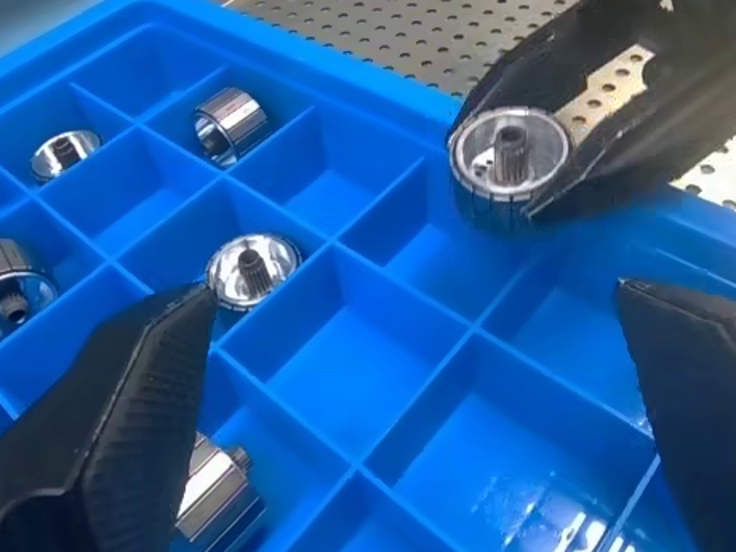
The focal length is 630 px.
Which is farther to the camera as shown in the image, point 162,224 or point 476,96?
point 162,224

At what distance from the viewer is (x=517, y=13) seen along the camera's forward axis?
367 mm

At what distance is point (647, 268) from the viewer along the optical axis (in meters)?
0.190

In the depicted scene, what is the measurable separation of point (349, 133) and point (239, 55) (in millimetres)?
66

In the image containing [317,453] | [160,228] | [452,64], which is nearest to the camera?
[317,453]

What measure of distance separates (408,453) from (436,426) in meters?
0.013

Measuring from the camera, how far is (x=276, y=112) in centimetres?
27.2

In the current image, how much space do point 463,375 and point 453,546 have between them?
0.054 m

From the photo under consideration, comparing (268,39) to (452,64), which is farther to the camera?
(452,64)

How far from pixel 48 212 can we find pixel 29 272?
0.025 meters

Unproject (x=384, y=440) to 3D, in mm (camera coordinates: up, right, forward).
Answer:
(-44, 4, 170)

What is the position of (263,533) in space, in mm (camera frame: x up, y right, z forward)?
(-74, -30, 182)

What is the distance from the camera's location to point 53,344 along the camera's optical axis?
20.8 cm

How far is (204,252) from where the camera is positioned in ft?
0.790

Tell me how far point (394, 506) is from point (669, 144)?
4.42 inches

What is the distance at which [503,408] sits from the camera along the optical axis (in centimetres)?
19.3

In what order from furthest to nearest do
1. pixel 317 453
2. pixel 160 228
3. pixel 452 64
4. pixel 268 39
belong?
pixel 452 64 → pixel 268 39 → pixel 160 228 → pixel 317 453

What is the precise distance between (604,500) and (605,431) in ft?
0.077

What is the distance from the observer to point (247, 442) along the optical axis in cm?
19.9

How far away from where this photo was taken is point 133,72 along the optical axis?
297mm

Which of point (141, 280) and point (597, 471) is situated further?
point (141, 280)

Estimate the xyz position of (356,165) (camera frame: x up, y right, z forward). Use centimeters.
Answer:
(4.6, -0.5, 25.7)

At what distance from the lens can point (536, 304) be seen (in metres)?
0.214
